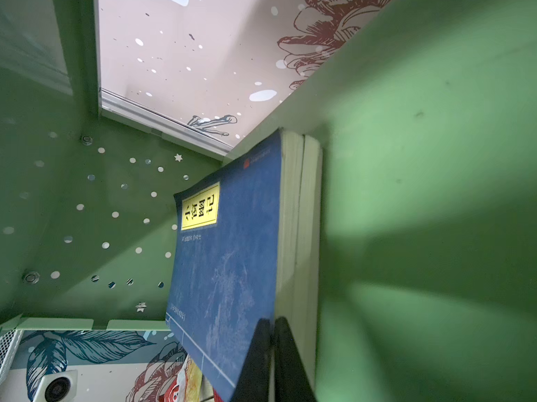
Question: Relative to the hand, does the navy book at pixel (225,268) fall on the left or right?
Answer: left

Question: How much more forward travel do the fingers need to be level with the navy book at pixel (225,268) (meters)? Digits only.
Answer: 0.050

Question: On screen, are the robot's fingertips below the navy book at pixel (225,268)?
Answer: yes

